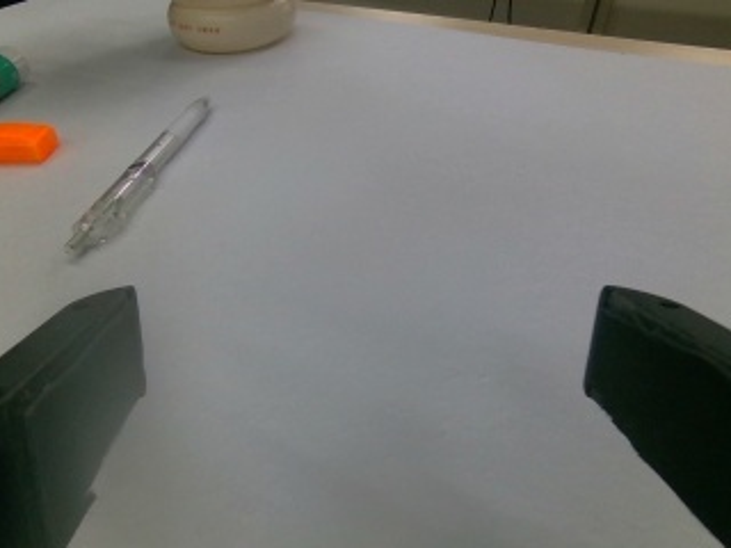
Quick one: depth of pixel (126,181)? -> approx. 22.4cm
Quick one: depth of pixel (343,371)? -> approx. 15.8cm
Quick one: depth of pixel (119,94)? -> approx. 31.9cm
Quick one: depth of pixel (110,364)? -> approx. 7.3cm
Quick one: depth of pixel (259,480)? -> approx. 13.1cm
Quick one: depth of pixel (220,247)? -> approx. 20.2cm
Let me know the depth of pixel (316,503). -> approx. 12.7cm
